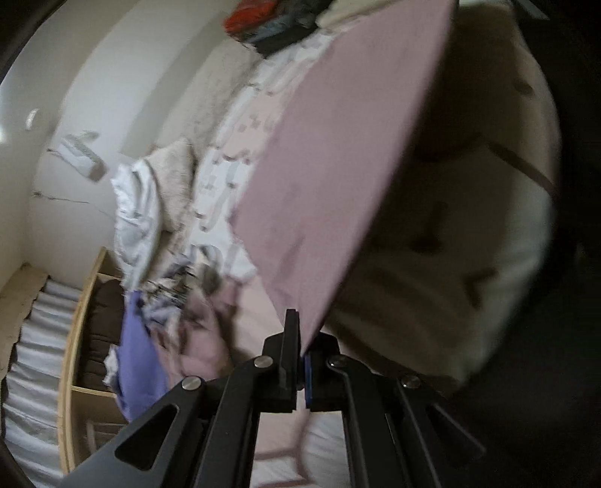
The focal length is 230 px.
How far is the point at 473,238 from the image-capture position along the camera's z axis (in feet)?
0.38

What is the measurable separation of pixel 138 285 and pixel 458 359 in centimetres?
84.1

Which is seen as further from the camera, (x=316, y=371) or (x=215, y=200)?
(x=215, y=200)

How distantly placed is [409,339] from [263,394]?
100 mm

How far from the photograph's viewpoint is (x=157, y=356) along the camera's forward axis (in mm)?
307

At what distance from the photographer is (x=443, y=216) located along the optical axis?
5.15 inches

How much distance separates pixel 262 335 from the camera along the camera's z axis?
0.22 metres

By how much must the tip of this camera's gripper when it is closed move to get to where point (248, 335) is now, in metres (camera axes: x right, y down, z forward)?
(-0.055, 0.054, 0.111)

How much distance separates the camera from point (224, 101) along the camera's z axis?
2.322 feet

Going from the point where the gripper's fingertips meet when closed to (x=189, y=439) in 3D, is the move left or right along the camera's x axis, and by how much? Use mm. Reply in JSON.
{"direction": "left", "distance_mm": 30}

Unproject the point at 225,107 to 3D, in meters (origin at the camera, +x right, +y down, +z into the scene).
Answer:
(-0.275, -0.569, 0.714)

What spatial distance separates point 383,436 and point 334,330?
0.12 metres

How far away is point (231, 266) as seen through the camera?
34.1cm

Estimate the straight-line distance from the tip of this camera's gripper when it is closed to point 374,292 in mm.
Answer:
56

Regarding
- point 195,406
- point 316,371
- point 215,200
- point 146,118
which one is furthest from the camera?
point 146,118

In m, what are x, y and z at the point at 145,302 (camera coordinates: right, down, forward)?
(-0.323, 0.098, 0.403)

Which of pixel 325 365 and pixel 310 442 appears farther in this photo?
pixel 310 442

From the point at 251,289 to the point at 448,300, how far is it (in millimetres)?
213

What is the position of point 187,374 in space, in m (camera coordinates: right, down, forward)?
(-0.108, 0.116, 0.184)

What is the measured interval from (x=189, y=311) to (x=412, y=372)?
29.0 centimetres

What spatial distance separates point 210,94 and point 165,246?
0.62 metres

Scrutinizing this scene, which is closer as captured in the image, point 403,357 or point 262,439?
point 403,357

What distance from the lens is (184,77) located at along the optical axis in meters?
0.90

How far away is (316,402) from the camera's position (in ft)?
0.22

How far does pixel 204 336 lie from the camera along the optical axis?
0.21m

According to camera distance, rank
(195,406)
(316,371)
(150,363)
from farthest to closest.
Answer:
(150,363), (316,371), (195,406)

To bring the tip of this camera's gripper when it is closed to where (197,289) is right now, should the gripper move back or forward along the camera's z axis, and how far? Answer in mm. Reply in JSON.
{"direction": "forward", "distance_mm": 154}
